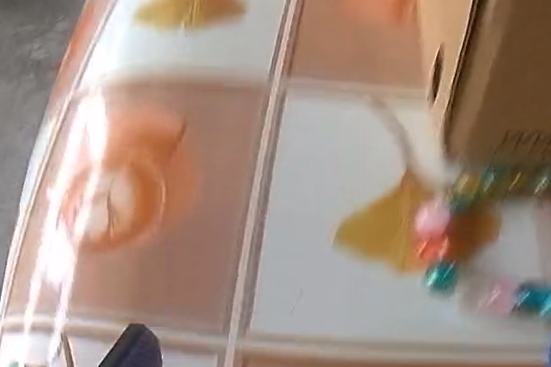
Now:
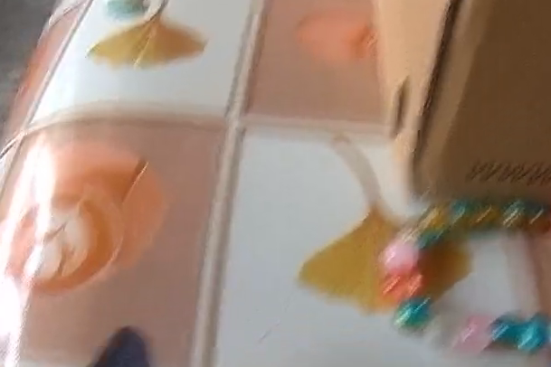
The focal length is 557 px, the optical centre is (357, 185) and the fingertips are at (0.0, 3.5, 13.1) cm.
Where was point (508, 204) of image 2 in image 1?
[538, 173]
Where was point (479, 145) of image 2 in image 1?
[510, 116]
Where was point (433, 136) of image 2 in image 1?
[465, 107]
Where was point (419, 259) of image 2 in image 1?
[449, 224]
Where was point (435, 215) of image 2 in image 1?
[467, 181]
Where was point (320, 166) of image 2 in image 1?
[359, 130]
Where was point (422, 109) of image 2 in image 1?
[454, 81]
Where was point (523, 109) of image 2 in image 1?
out of view
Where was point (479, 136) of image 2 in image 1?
[509, 107]
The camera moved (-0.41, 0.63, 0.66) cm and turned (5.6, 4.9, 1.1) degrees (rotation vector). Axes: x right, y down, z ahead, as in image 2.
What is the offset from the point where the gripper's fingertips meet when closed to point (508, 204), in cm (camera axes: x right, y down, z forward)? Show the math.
In image 1: (538, 173)
Lens distortion: too large to triangulate
Depth by eye ~ 17.8 cm
Right of the camera = (x - centre x) * depth / focal length = (508 - 357) * 17.8 / 557 = 4.8 cm
Down from the camera = (y - centre y) * depth / focal length = (204 - 185) * 17.8 / 557 = 0.6 cm
From the fingertips = (right, down, depth) - fingertips = (4.8, 0.6, 17.8) - (0.0, 3.5, 13.1) = (4.8, -2.9, 4.7) cm
Between the fingers? no
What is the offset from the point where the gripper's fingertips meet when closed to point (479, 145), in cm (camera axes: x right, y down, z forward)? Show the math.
In image 1: (510, 116)
Lens distortion: too large to triangulate
Depth by eye ~ 15.8 cm
Right of the camera = (x - centre x) * depth / focal length = (479 - 357) * 15.8 / 557 = 3.5 cm
Down from the camera = (y - centre y) * depth / focal length = (145 - 185) * 15.8 / 557 = -1.1 cm
From the fingertips = (right, down, depth) - fingertips = (3.5, -1.1, 15.8) - (0.0, 3.5, 13.1) = (3.5, -4.6, 2.7) cm
Between the fingers? no
